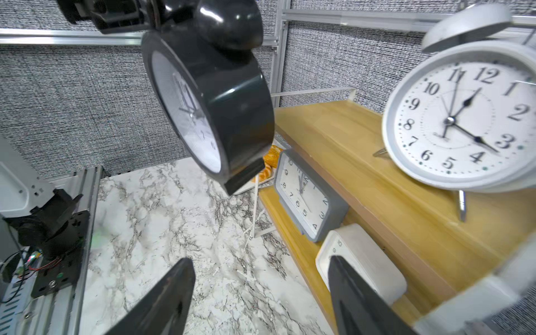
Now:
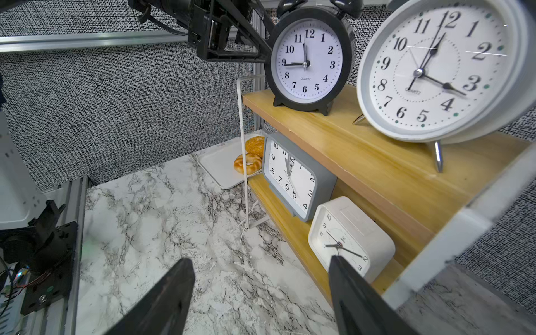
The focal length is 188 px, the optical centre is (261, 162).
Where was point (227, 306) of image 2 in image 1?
[227, 314]
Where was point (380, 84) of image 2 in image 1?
[407, 123]
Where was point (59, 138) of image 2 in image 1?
[80, 127]
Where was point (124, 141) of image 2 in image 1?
[140, 136]
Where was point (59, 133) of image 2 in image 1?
[81, 123]
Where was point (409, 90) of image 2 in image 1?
[436, 135]
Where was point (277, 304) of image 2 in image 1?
[276, 319]
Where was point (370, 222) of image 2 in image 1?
[382, 255]
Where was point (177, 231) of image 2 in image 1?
[183, 232]
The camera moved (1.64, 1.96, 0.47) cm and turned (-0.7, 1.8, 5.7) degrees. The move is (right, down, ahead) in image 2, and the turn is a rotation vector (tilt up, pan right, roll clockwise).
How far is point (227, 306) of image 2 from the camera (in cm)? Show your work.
In image 1: (227, 314)
Lens distortion: small, but non-square pixels can throw off triangulation
Depth ≈ 37.5 cm
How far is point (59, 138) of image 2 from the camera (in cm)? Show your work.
In image 1: (80, 127)
Lens distortion: small
Corrected for the turn = (80, 127) rotated by (0.7, -1.8, -5.7) degrees = (65, 143)
Parallax in x = 65 - 59 = 6 px, too small to triangulate
Depth ≈ 59.5 cm
